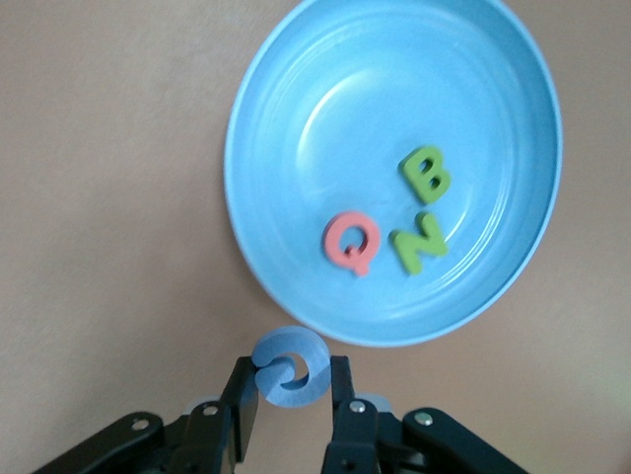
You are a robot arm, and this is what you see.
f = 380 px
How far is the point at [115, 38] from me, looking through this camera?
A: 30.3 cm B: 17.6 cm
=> B
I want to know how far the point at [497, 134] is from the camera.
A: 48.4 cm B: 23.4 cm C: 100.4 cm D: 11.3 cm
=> B
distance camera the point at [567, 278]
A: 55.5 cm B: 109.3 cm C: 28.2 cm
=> C
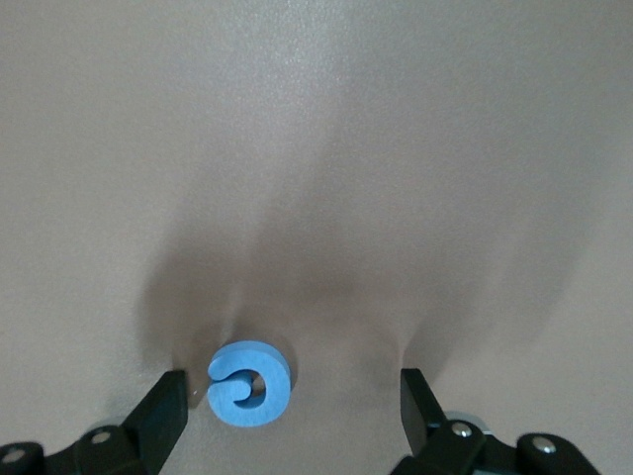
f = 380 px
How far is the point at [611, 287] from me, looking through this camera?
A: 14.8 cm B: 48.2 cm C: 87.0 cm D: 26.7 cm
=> A
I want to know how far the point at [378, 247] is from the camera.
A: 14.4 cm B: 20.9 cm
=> A
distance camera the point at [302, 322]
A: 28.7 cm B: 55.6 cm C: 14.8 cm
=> C
